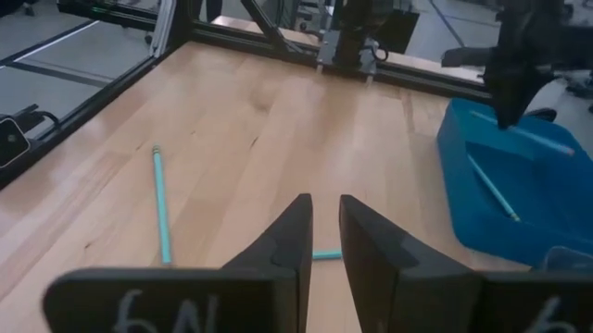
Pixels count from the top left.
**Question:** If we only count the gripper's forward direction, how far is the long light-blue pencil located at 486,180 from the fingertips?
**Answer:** 0.304 metres.

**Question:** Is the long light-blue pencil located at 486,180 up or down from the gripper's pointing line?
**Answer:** Down.

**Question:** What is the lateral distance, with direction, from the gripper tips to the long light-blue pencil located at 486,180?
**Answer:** 0.268 metres right.

